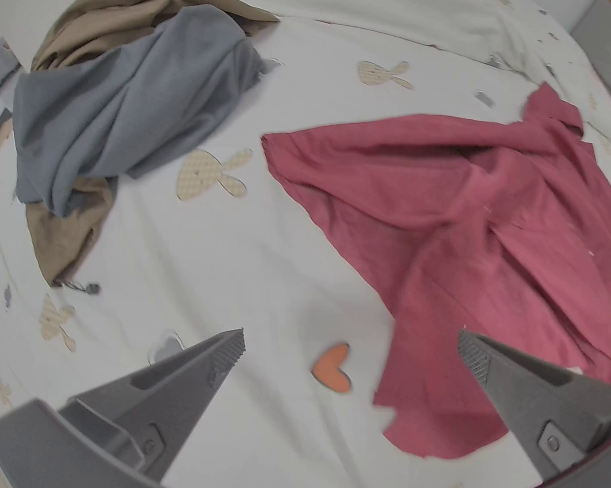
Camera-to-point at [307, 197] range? 20.1 centimetres
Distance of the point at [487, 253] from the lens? 17.8 centimetres
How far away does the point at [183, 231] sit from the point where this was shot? 20.7 centimetres
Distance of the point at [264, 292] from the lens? 19.0 centimetres
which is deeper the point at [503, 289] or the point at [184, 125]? The point at [184, 125]
